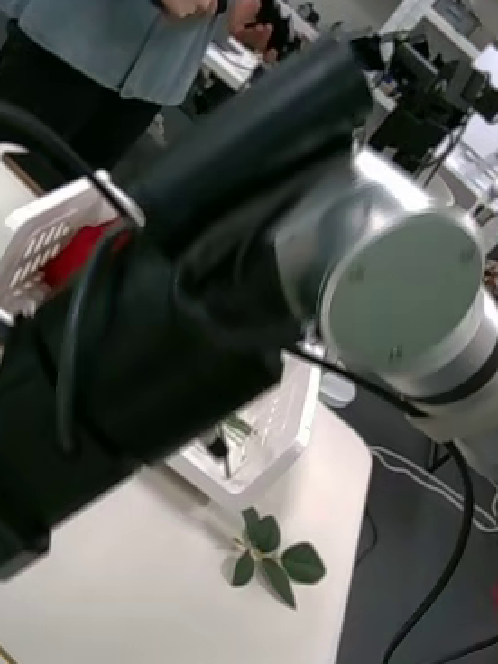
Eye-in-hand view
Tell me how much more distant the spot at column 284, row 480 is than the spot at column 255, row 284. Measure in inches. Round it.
25 in
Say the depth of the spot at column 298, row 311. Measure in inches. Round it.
10 in
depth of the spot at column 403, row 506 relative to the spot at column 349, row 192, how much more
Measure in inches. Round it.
100 in
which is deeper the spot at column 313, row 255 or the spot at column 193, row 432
the spot at column 193, row 432
